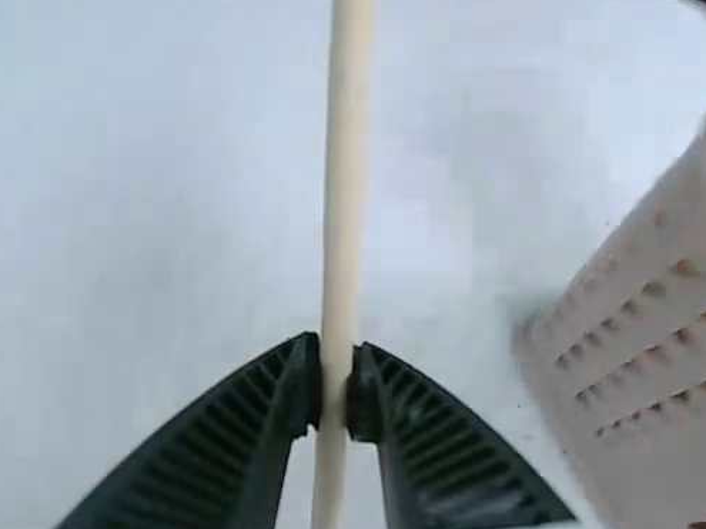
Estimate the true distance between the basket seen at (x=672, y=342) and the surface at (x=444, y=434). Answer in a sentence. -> Between the basket seen at (x=672, y=342) and the surface at (x=444, y=434), the distance is 4.8 inches.
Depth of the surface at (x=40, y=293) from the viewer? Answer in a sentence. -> In camera coordinates, the surface at (x=40, y=293) has a depth of 11.8 inches.
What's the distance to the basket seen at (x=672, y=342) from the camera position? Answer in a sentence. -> The estimated depth of the basket seen at (x=672, y=342) from the camera is 7.6 inches.
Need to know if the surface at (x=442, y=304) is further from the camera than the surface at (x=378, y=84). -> no
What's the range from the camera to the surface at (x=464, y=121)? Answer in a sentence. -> From where the picture was taken, the surface at (x=464, y=121) is about 13.9 inches away.
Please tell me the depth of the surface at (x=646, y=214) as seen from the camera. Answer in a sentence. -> The z-distance from the camera to the surface at (x=646, y=214) is 7.2 inches.
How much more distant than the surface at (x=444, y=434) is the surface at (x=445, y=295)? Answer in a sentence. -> With the surface at (x=444, y=434) set to zero depth, the surface at (x=445, y=295) sits at 8.2 inches.
